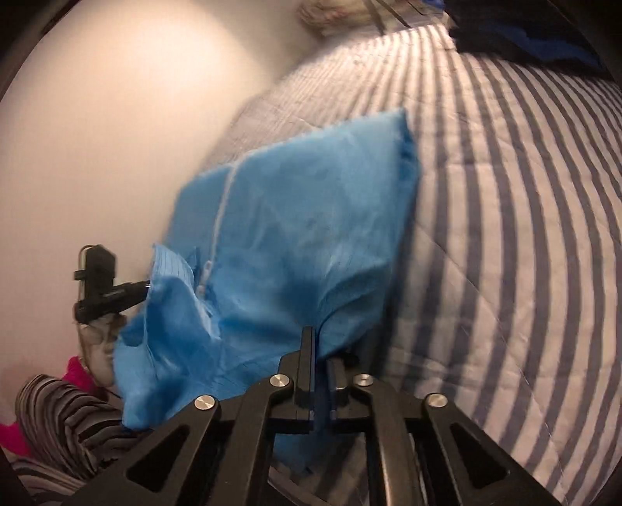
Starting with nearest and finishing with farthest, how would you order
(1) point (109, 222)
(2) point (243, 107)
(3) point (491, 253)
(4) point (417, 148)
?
(3) point (491, 253)
(4) point (417, 148)
(1) point (109, 222)
(2) point (243, 107)

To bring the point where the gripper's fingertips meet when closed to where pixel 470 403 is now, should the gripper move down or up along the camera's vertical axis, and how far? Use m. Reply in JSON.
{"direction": "down", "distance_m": 0.037}

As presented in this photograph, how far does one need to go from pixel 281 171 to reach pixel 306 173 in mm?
25

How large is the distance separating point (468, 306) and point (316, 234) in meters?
0.10

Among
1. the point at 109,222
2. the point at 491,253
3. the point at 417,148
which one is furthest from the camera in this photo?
the point at 109,222

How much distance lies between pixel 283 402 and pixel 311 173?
5.16 inches

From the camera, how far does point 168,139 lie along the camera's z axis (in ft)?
1.53

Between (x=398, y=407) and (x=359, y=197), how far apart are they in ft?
0.34

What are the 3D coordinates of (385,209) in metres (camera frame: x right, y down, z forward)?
(0.039, -0.032, 0.122)

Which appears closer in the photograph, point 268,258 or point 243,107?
point 268,258

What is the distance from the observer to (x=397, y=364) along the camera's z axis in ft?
0.44

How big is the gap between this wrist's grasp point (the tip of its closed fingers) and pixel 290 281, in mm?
34

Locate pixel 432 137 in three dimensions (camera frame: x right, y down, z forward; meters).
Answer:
(0.107, -0.118, 0.173)

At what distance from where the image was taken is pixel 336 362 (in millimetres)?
93

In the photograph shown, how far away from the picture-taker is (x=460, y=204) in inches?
5.60

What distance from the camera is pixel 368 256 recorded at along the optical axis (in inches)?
4.46

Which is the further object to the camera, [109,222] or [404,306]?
[109,222]

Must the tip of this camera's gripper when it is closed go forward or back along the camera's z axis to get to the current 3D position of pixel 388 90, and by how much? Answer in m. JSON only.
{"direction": "forward", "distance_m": 0.102}

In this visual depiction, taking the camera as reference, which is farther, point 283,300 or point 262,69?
point 262,69

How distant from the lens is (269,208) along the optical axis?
0.16 metres

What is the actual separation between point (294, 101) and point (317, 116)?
0.410 feet

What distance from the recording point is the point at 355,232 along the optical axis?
0.12m

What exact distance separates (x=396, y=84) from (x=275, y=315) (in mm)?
309

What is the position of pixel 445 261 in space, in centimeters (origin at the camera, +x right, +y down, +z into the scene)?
(8.5, -0.5, 13.8)

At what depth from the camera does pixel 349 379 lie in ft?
0.27

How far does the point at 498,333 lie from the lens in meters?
0.10

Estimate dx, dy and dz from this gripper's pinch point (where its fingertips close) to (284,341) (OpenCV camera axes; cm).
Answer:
(-1.7, 0.4, 0.4)
